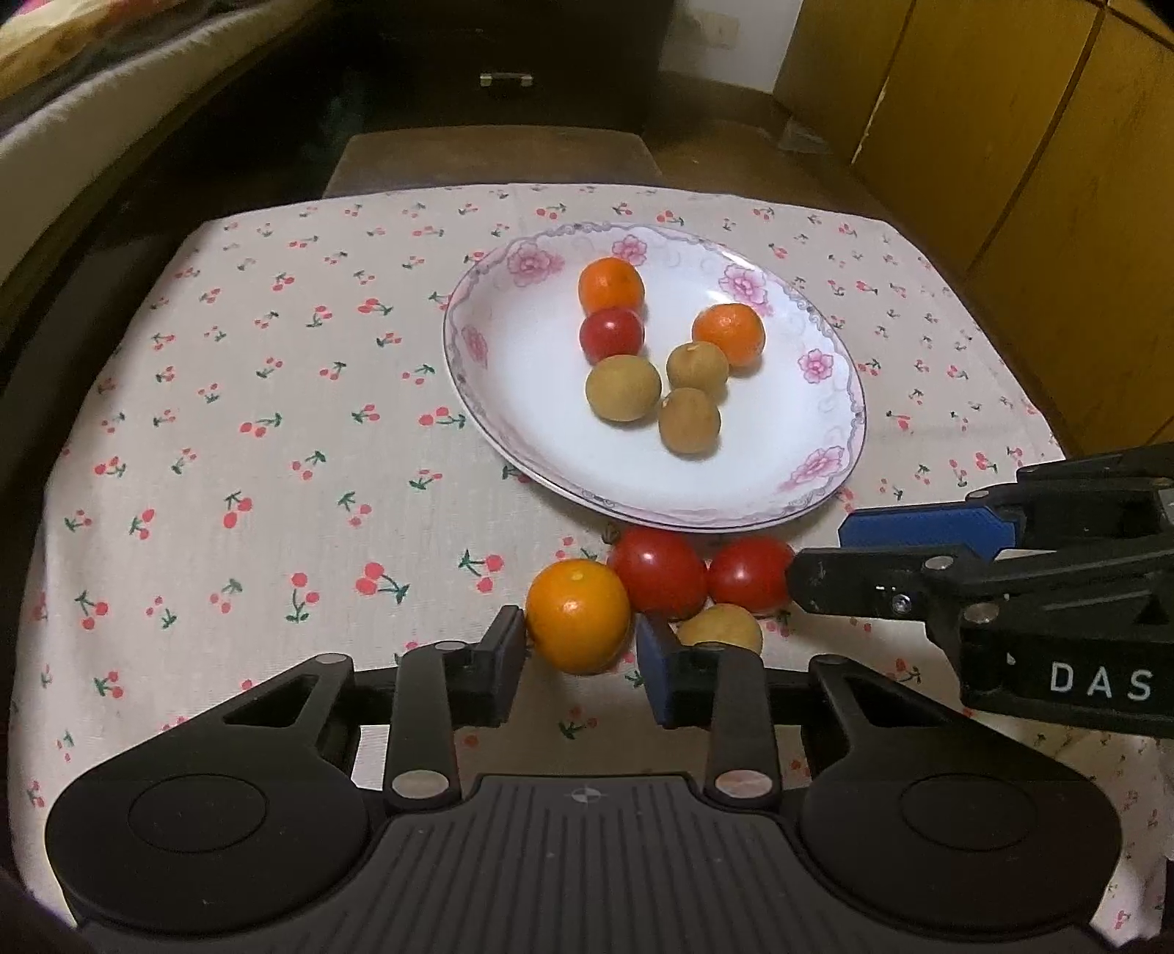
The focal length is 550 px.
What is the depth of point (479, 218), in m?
0.314
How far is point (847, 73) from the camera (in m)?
0.836
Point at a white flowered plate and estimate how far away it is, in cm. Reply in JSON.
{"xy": [792, 419], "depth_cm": 24.1}
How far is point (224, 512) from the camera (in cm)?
18.2
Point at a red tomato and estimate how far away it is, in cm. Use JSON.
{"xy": [662, 574], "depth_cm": 17.4}
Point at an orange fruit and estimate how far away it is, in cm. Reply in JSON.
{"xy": [577, 604], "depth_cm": 15.5}
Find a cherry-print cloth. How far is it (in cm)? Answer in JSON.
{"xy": [275, 481], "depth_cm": 19.4}
